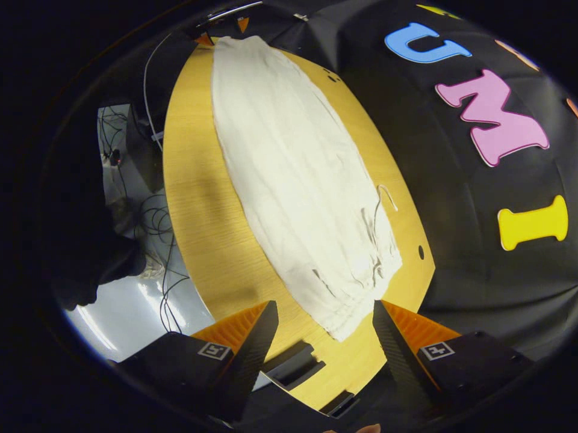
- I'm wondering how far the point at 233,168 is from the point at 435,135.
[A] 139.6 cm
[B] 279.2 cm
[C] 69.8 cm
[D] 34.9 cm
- C
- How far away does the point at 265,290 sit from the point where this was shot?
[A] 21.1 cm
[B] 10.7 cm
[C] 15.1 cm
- A
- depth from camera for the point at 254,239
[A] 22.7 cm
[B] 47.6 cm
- A
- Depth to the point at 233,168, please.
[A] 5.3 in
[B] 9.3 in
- B
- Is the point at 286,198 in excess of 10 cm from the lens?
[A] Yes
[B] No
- A
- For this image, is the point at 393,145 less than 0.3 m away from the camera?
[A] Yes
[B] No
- B
